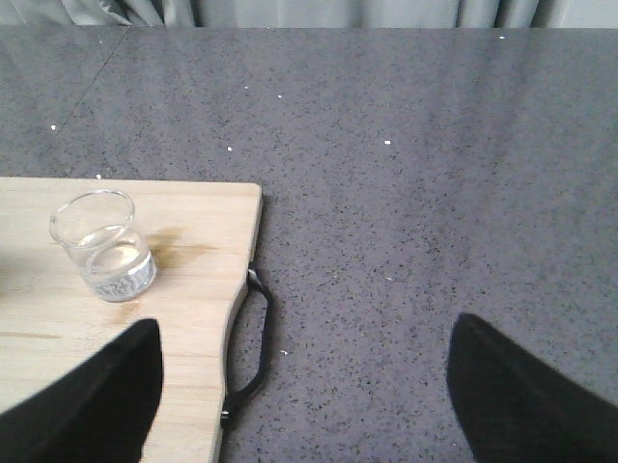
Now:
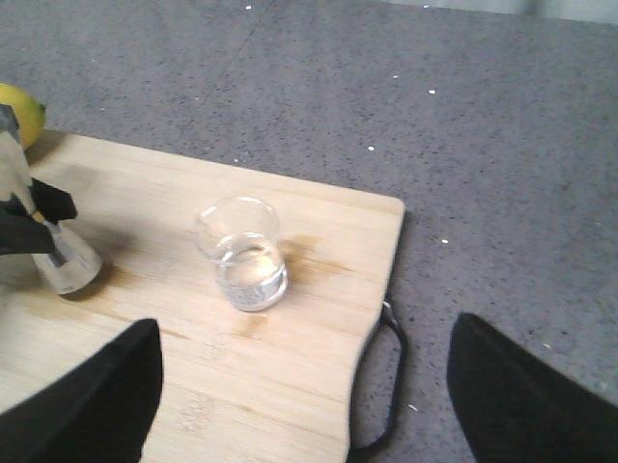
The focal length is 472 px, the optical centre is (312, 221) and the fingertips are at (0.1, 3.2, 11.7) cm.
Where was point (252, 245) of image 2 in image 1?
[116, 241]
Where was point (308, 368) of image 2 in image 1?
[182, 337]
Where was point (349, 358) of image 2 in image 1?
[220, 319]
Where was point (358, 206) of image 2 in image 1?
[219, 195]
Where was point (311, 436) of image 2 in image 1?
[189, 391]
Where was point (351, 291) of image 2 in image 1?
[217, 265]
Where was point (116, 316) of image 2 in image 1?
out of view
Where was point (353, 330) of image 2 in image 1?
[222, 296]
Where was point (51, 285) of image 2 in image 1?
out of view
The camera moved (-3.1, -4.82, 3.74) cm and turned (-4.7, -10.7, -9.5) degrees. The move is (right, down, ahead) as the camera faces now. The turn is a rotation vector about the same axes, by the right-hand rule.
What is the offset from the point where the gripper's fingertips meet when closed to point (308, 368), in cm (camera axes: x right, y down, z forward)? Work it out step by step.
Match in image 1: (182, 337)
Lens distortion: small
With the camera's turn undone = (182, 337) rotated by (4.7, 10.7, 9.5) degrees = (261, 279)
Disparity in y = 279 - 368 = -89 px
Pixels from centre = 279 - 221 = 58 px
Depth = (focal length × move down - pixels from centre × move ahead) / disparity = (472 × (-4.82) - 58 × 3.74) / (-89) = (-2275.04 - 216.92) / (-89) = -2491.96 / (-89) = 28.0 cm
Right of the camera = (x - centre x) × depth / focal length = (308 - 312) × 28.0 / 472 = -0.2 cm
Down from the camera = (y - centre y) × depth / focal length = (368 - 221) × 28.0 / 472 = 8.7 cm
Offset = (right, down, depth) - fingertips = (-0.2, 8.7, 28.0) - (0.1, 3.2, 11.7) = (-0.3, 5.5, 16.3) cm
Between the fingers? no
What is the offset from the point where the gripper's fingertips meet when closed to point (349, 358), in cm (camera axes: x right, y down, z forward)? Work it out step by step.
Match in image 1: (220, 319)
Lens distortion: small
With the camera's turn undone = (220, 319) rotated by (4.7, 10.7, 9.5) degrees = (298, 269)
Disparity in y = 269 - 358 = -89 px
Pixels from centre = 269 - 221 = 48 px
Depth = (focal length × move down - pixels from centre × move ahead) / disparity = (472 × (-4.82) - 48 × 3.74) / (-89) = (-2275.04 - 179.52) / (-89) = -2454.56 / (-89) = 27.6 cm
Right of the camera = (x - centre x) × depth / focal length = (349 - 312) × 27.6 / 472 = 2.2 cm
Down from the camera = (y - centre y) × depth / focal length = (358 - 221) × 27.6 / 472 = 8.0 cm
Offset = (right, down, depth) - fingertips = (2.2, 8.0, 27.6) - (0.1, 3.2, 11.7) = (2.1, 4.8, 15.9) cm
Between the fingers? no
